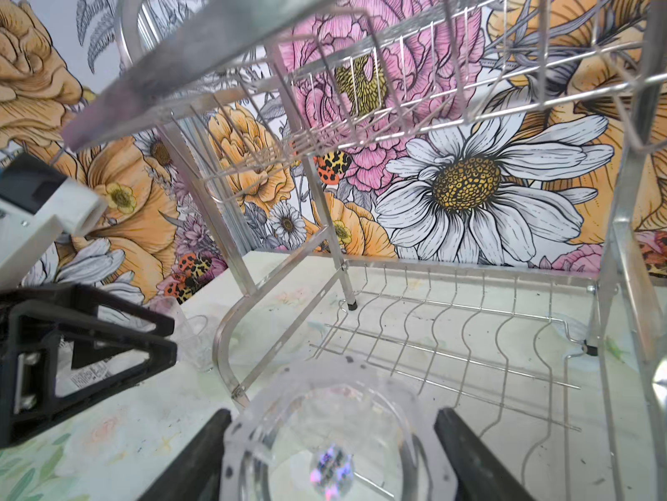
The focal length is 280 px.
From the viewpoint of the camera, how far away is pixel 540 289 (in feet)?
1.299

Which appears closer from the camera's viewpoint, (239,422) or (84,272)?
(239,422)

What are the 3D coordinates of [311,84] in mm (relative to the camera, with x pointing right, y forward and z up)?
(-40, 522, 279)

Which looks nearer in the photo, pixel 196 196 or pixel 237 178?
pixel 196 196

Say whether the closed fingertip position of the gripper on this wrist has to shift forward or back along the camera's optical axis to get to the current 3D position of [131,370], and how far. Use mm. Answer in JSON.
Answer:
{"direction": "forward", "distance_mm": 81}

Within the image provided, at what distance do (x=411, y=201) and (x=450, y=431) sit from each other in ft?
1.564

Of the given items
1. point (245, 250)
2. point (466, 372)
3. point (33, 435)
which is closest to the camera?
point (33, 435)

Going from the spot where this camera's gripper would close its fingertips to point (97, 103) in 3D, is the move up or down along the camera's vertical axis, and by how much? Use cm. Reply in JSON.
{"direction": "up", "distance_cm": 11.6}

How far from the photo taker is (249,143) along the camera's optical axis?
2.233 ft

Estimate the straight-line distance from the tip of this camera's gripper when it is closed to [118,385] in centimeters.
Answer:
15.2

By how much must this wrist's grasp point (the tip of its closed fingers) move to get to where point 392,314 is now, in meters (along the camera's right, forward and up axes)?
(0.095, 0.349, -0.041)

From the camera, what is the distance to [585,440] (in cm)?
23.9

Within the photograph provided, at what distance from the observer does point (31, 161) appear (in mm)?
179

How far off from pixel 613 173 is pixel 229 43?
468mm

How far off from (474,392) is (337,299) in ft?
0.880

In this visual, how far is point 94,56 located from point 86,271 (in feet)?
1.343

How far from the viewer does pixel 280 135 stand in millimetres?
619

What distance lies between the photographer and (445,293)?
1.449 feet

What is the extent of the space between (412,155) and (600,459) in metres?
0.414

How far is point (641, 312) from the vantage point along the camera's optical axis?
0.159 meters

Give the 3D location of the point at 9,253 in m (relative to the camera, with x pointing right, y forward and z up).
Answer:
(-0.192, 0.168, -0.001)

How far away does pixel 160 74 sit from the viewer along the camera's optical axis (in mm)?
100

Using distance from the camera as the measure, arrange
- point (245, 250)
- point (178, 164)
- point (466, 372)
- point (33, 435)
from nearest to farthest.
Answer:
point (33, 435) → point (178, 164) → point (466, 372) → point (245, 250)

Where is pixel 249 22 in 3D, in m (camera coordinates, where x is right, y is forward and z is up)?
(-0.021, 0.074, 0.054)

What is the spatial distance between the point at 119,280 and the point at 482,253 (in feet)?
2.508

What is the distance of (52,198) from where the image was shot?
7.14 inches
